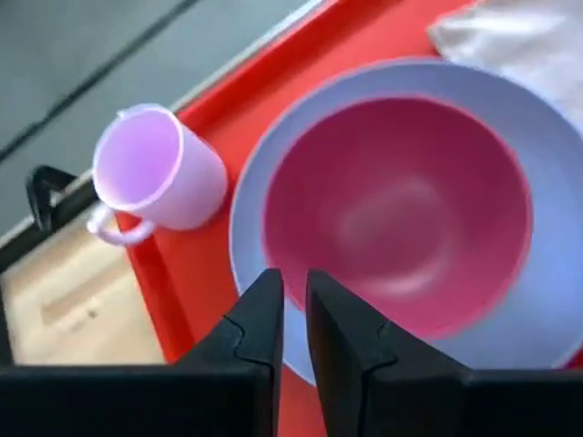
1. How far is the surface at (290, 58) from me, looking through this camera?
37.4 cm
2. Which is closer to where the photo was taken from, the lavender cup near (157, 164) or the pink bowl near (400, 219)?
the pink bowl
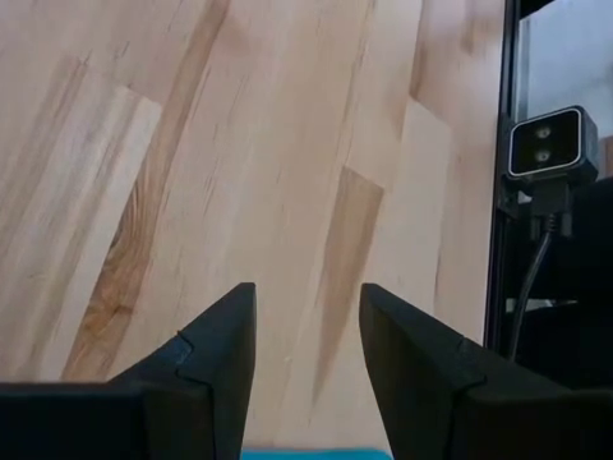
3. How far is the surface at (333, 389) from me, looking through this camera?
19.9 cm
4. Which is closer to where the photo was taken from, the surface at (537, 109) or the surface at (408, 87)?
the surface at (408, 87)
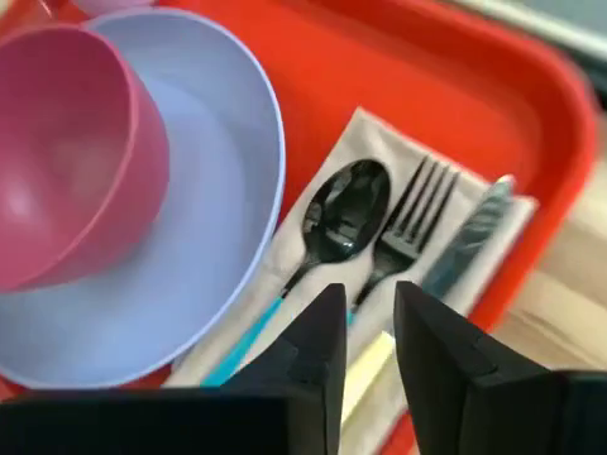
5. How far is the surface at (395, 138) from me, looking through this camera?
23.5 cm
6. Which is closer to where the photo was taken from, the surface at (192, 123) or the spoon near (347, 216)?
the spoon near (347, 216)
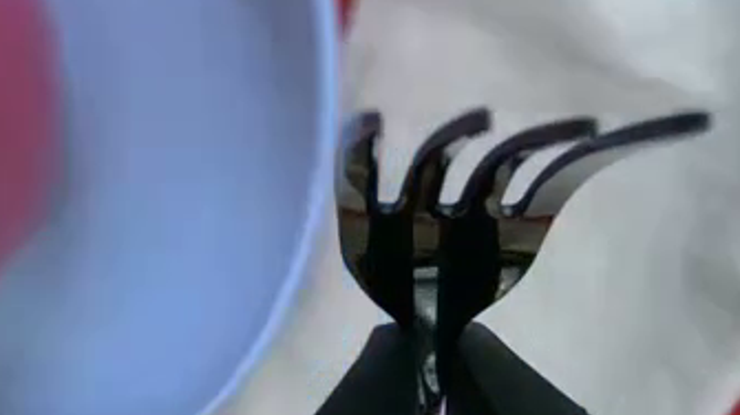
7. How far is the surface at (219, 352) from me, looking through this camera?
18.7 cm
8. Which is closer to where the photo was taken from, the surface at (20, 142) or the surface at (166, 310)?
the surface at (20, 142)
